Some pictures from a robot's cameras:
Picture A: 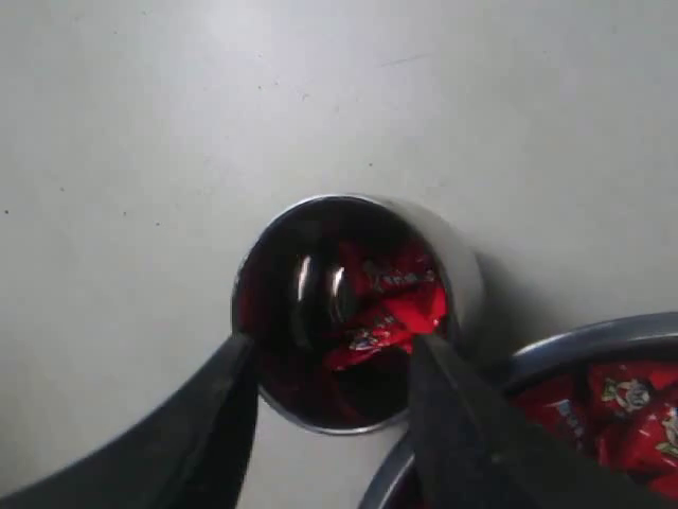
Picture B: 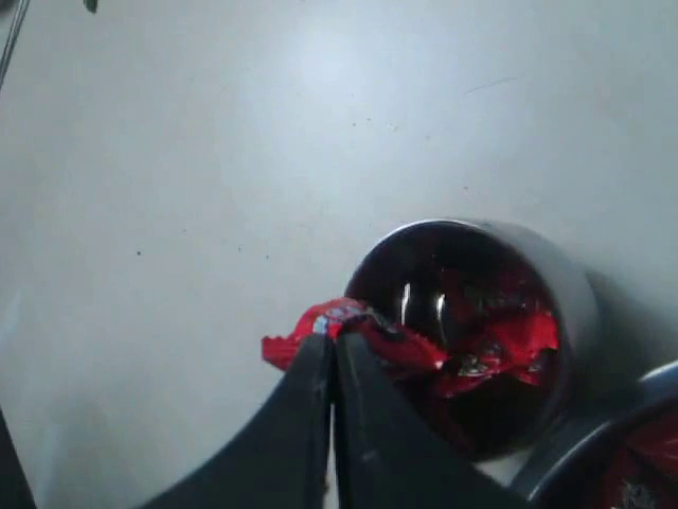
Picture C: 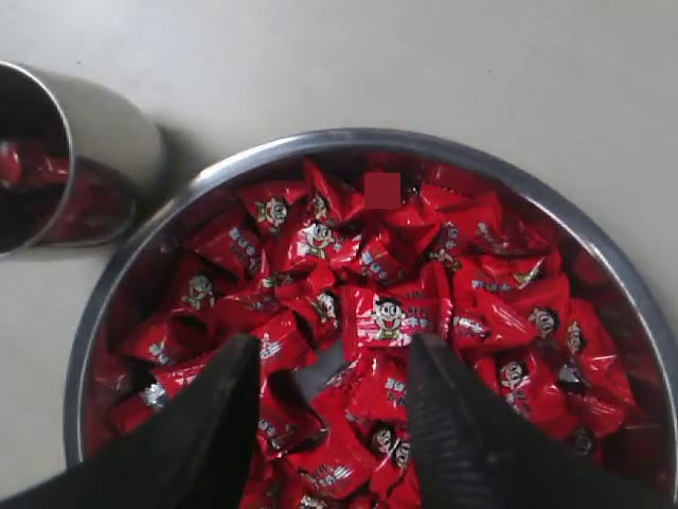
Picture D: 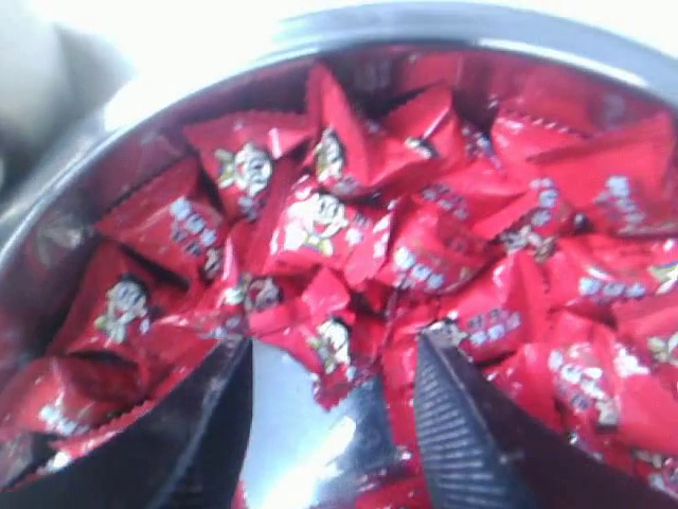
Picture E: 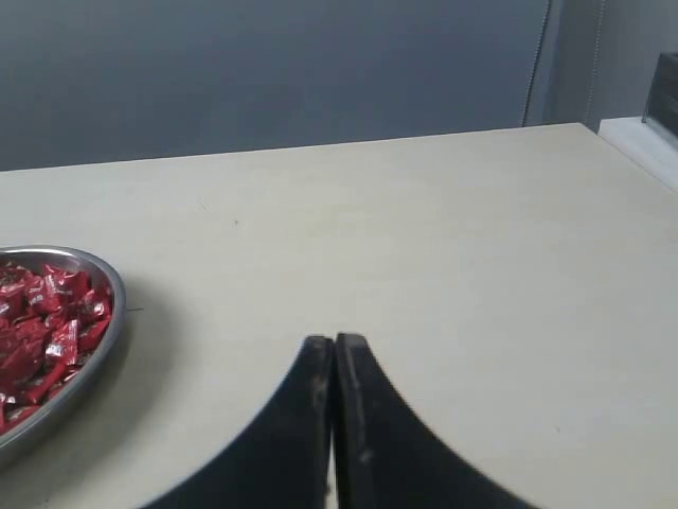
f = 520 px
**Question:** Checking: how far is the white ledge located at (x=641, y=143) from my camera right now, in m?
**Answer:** 0.615 metres.

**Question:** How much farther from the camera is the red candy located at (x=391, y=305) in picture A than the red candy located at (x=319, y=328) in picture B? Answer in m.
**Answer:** 0.067 metres.

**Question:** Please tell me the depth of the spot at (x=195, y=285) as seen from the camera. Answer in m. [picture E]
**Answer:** 0.448 metres.

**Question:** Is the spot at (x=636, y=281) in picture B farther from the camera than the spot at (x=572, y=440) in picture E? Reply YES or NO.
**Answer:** NO.

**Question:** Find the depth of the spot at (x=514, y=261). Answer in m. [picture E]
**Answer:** 0.451 metres.

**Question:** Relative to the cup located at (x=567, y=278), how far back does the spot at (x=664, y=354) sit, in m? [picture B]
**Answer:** 0.025 metres.

